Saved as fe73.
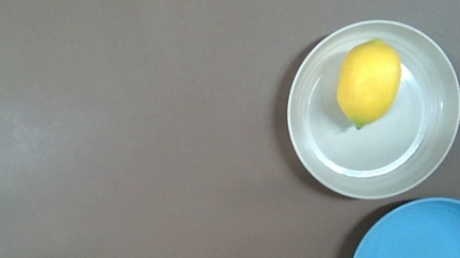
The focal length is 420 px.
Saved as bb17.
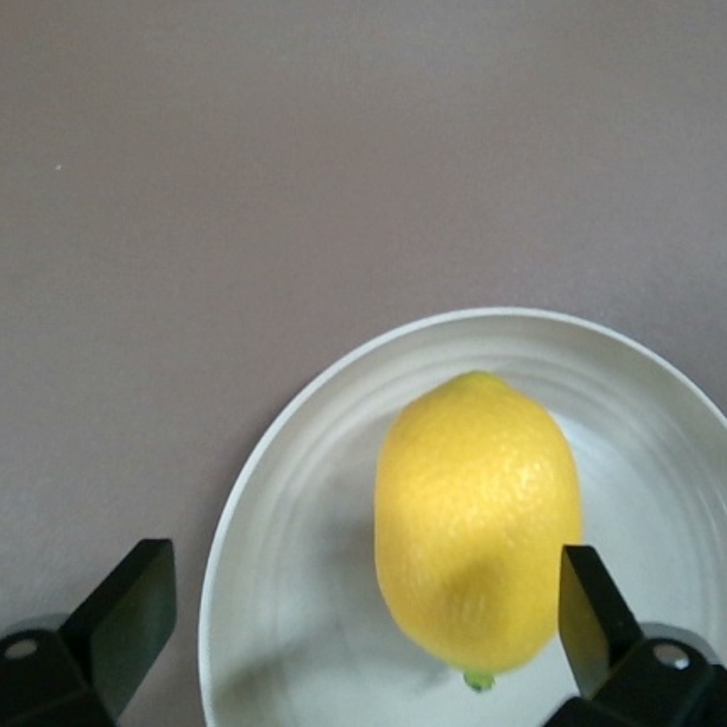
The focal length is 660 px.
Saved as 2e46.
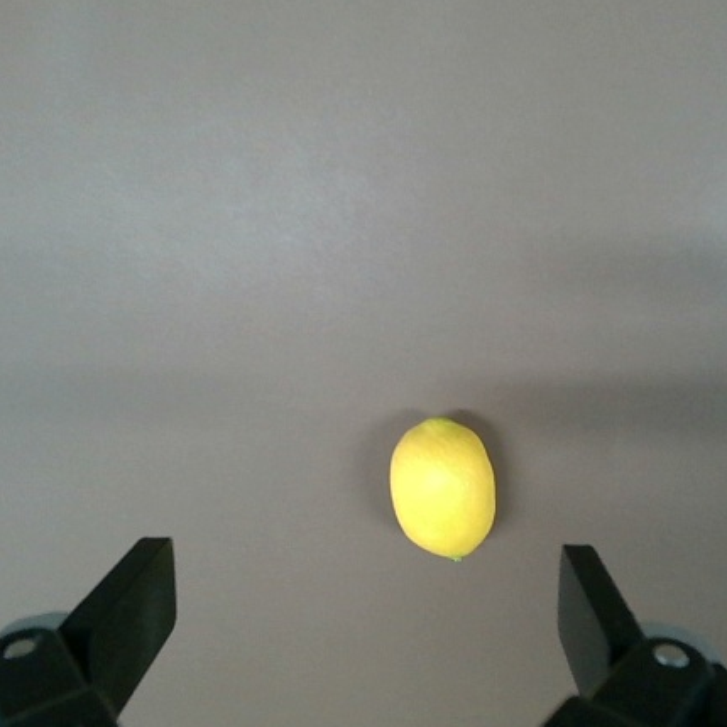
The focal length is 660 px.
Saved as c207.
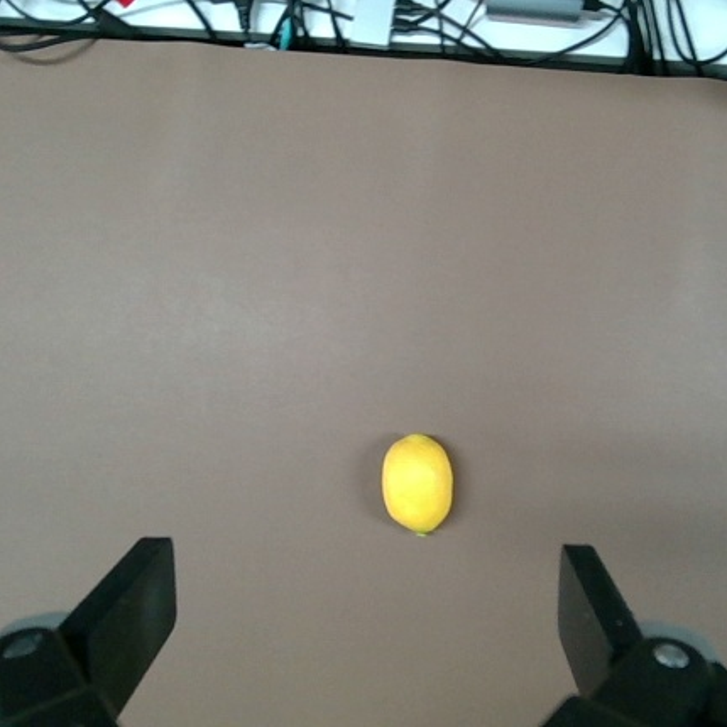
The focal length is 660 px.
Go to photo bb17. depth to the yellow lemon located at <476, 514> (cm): 16.9
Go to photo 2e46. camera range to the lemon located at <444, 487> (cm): 37.3
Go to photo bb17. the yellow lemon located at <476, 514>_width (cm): 5.7
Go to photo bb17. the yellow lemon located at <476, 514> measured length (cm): 8.8
